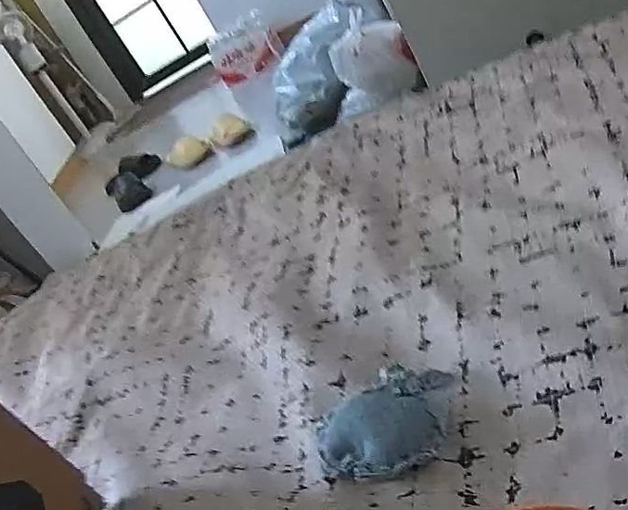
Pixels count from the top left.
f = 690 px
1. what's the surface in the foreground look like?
It's a pale fabric sheet or cover with a pattern of broken dark lines.
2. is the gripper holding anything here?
No, nothing is visibly held by the gripper.
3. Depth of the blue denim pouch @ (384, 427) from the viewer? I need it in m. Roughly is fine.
0.3 m.
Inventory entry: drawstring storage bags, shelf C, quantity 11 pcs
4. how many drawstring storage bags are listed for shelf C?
11 pcs
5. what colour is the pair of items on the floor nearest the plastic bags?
They're pale yellow.
